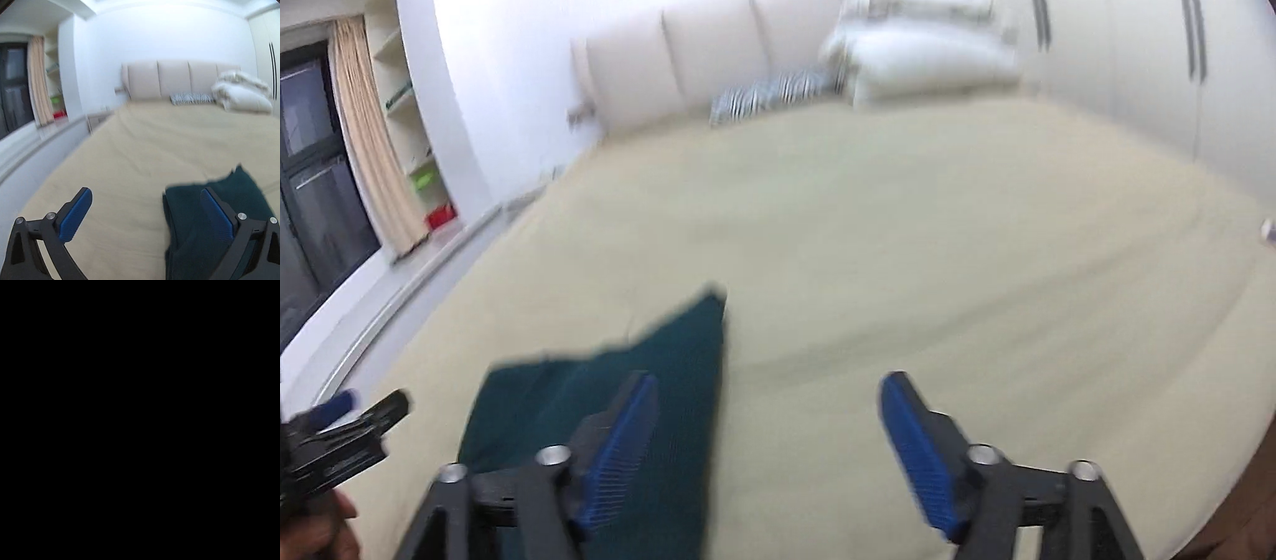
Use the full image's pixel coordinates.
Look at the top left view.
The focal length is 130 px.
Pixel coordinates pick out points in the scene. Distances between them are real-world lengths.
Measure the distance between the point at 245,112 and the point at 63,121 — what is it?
7.105 feet

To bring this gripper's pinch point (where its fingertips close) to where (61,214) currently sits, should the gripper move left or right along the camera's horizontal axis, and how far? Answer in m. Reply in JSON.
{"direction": "left", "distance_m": 0.058}

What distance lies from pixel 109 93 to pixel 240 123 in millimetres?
1860

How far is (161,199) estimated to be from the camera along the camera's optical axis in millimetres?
272

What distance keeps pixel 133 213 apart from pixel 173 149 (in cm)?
29.2

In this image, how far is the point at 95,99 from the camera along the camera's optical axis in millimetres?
2020

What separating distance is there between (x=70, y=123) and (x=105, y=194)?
1.438 m

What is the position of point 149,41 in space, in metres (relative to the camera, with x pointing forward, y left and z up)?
(1.628, -0.132, 1.546)

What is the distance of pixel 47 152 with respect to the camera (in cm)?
107.5

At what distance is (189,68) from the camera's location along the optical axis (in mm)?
1595

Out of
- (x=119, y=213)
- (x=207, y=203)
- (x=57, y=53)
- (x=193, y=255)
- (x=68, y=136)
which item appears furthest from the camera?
(x=57, y=53)

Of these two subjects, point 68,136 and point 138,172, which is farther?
point 68,136

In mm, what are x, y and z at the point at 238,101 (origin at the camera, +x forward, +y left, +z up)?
(946, -913, 382)

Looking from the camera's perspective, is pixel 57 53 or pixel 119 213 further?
pixel 57 53

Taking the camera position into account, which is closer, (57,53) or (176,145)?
(176,145)

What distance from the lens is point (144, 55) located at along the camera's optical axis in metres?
1.729

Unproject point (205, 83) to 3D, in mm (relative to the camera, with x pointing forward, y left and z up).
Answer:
(1613, -920, 837)

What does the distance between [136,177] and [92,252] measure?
23.2cm

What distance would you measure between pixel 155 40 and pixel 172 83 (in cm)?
79.1

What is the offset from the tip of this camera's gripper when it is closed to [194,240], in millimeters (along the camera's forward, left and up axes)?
(32, -85, -123)

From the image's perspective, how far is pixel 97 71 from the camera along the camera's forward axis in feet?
6.124

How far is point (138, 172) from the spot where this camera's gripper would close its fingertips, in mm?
254

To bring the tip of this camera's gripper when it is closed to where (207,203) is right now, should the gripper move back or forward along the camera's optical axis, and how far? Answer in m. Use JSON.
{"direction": "back", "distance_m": 0.041}

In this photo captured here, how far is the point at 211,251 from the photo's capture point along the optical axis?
0.426 ft

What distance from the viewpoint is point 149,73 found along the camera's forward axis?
1.689 m

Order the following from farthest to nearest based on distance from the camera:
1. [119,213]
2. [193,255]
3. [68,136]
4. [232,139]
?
[68,136] → [232,139] → [119,213] → [193,255]

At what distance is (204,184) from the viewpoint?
0.281m
